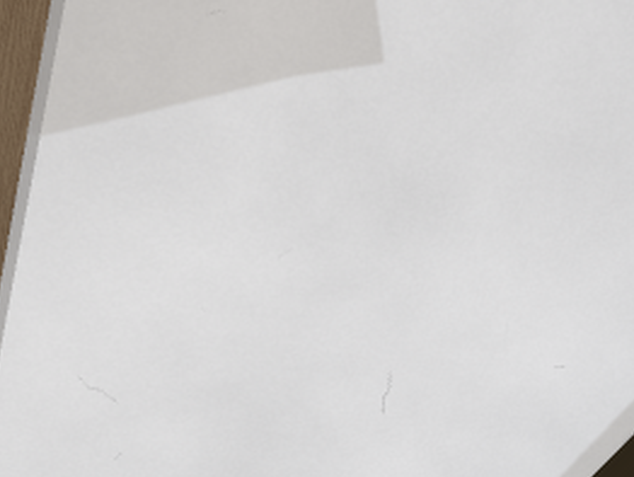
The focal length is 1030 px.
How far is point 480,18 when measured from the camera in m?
0.164

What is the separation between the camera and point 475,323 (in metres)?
0.198

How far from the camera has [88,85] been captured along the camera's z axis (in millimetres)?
161

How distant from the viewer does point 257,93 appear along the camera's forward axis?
0.544 ft

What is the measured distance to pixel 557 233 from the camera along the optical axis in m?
0.190
